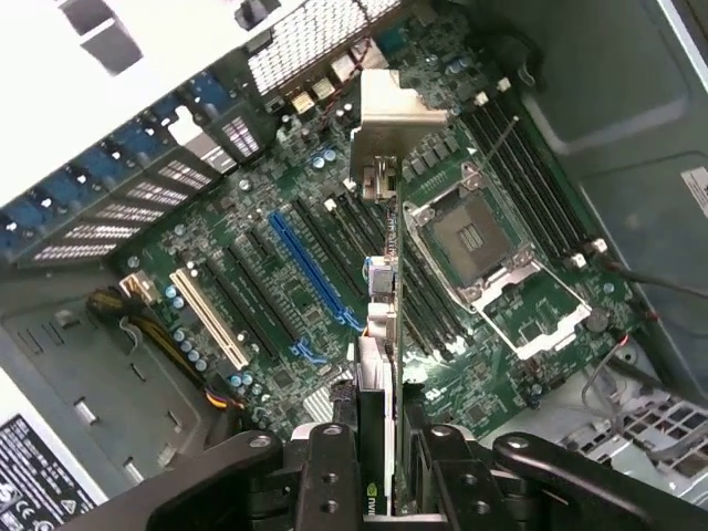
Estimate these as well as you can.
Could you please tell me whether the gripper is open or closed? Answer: The gripper is closed around the card it is holding.
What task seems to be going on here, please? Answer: The robot seems to be installing a graphics card into a computer or removing one from it.
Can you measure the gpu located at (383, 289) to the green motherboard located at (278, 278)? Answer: 19.5 cm.
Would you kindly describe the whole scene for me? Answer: The view looks down into an open computer case with a green circuit board full of slots and connectors. A black gripper reaches in from the bottom edge, with a card held upright in the middle of the view. Grey metal case panels and some cables surround the board.
